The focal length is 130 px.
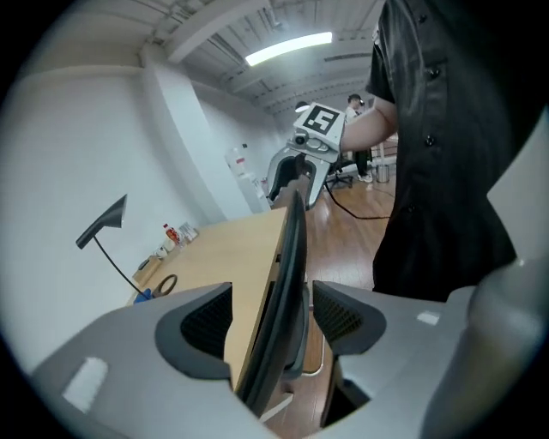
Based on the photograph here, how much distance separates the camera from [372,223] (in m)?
1.328

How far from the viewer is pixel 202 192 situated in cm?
124.7

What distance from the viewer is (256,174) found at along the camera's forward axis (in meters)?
3.047

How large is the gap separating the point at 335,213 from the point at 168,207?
2038 millimetres

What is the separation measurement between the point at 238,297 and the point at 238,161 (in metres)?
1.984

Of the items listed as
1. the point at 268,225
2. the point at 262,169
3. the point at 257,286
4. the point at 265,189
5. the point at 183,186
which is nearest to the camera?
the point at 257,286

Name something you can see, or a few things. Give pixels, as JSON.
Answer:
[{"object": "backrest", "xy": [288, 275]}]

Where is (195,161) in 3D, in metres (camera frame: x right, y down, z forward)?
(-0.781, -0.555, 1.092)

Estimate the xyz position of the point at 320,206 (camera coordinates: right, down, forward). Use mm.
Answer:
(759, -194, 2065)

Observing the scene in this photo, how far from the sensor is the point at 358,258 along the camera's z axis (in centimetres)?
107.0

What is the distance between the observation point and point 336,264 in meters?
1.123

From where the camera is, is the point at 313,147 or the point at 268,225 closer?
the point at 313,147

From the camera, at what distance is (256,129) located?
3407mm

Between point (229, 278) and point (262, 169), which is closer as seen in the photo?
point (229, 278)

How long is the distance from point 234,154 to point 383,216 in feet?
7.454

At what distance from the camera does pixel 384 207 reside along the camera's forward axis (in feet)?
4.695

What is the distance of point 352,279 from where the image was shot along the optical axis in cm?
94.5

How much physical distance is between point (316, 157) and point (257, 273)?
399 mm
